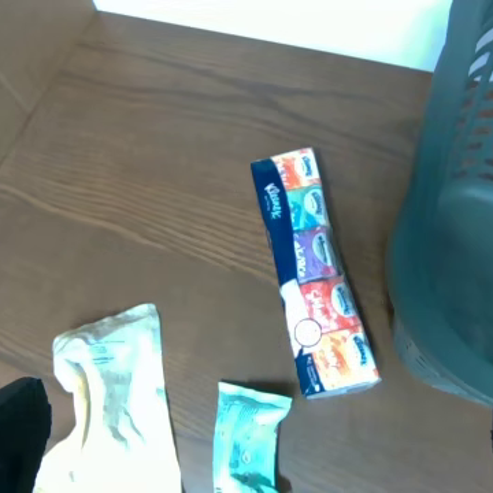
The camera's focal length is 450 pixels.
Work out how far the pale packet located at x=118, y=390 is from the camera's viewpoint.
About 46.7 cm.
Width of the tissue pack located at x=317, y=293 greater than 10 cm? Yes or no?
No.
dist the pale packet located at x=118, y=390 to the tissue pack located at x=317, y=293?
About 23.1 cm.
